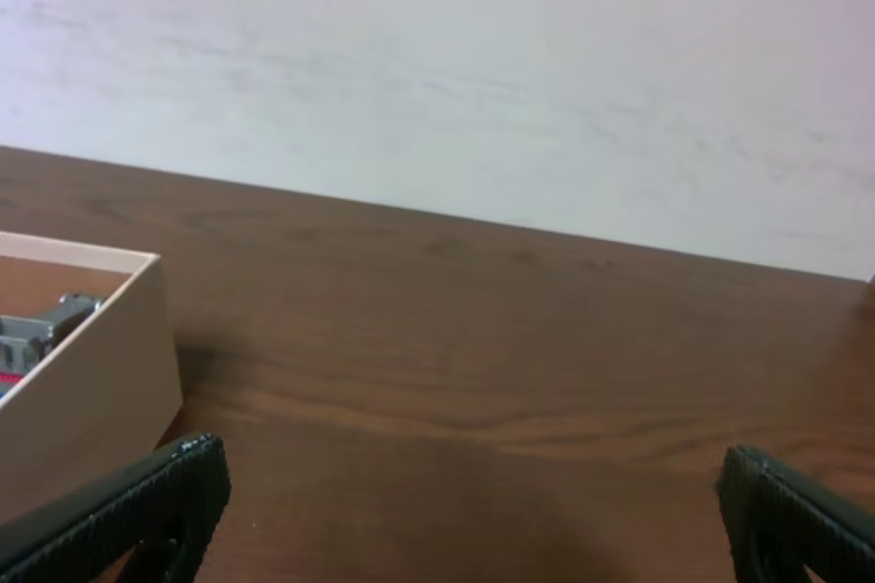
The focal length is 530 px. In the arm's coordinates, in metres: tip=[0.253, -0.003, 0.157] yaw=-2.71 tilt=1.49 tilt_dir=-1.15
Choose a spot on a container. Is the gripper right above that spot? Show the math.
Container: pixel (68, 407)
Going straight down, the gripper lands: below the image
Error right in the image ≈ -0.150 m
Error up in the image ≈ 0.090 m
Image right, in the arm's axes = (cos(yaw), sin(yaw)) = (cos(-2.71), sin(-2.71)) = (-0.908, -0.418)
Image up, in the arm's axes = (-sin(yaw), cos(yaw)) = (0.418, -0.908)
Move = error right * image right + error up * image up = -0.150 * (-0.908, -0.418) + 0.090 * (0.418, -0.908) = (0.174, -0.019) m
Target = tip + move = (0.253, -0.003) + (0.174, -0.019) = (0.427, -0.022) m
Distance to move = sqrt(0.174^2 + (-0.019)^2) = 0.175 m
Lined up (within 0.02 m)? 0.175 >= 0.02, so no
